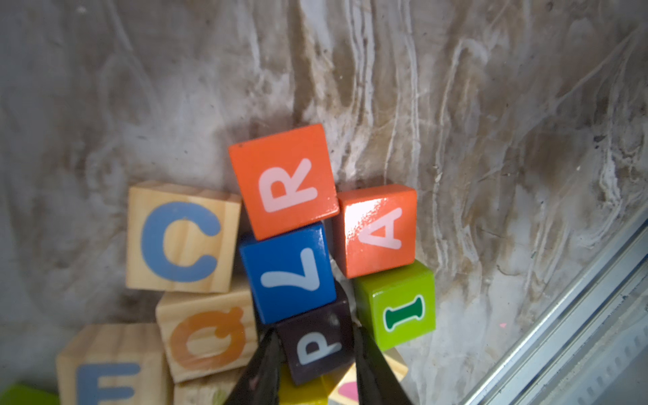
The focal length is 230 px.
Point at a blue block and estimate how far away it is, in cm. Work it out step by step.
Position in the image: (287, 263)
Edges: (249, 280), (329, 265)
Size in pixels = √((329 - 249)² + (280 - 265)²) = 81 px
Physical size ≈ 2.8 cm
Depth = focal length × physical size / size in pixels = 230 × 2.8 / 81 = 8.0 cm
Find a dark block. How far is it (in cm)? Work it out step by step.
Position in the image: (316, 333)
Edges: (283, 347), (351, 320)
Size in pixels = √((351 - 283)² + (347 - 320)²) = 73 px
Physical size ≈ 2.8 cm
Depth = focal length × physical size / size in pixels = 230 × 2.8 / 73 = 8.8 cm
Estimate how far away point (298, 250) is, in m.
0.079
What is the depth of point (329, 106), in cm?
8.5
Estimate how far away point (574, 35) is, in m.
0.104
